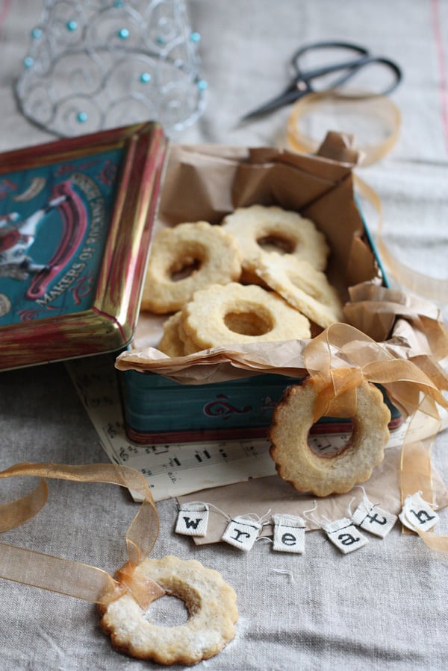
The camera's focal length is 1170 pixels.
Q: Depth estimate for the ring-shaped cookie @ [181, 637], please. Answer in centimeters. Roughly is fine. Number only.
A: 50
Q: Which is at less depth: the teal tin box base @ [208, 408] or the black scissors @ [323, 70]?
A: teal tin box base
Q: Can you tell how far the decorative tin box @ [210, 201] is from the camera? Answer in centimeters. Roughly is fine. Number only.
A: 68
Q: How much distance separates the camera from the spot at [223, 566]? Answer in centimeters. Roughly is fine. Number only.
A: 53
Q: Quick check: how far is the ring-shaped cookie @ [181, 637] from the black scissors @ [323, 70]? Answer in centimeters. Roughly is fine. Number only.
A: 48
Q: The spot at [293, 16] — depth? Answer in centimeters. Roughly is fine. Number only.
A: 92
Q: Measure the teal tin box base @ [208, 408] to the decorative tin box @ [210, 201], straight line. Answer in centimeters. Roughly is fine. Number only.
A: 16
